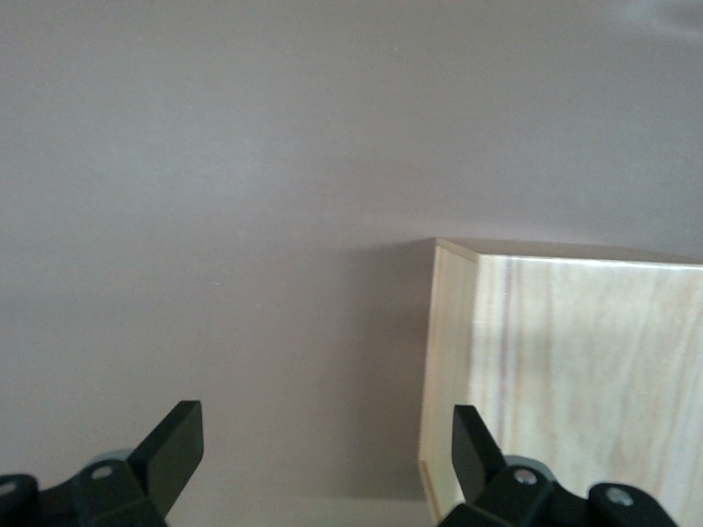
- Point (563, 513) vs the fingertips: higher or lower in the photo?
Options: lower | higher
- lower
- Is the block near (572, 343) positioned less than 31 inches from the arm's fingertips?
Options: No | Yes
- Yes
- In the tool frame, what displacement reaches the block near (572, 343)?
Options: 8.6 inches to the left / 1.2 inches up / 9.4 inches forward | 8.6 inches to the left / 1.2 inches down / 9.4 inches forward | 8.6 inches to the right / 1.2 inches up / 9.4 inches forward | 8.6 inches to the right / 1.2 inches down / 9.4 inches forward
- 8.6 inches to the right / 1.2 inches down / 9.4 inches forward
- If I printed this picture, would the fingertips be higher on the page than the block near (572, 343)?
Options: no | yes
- no
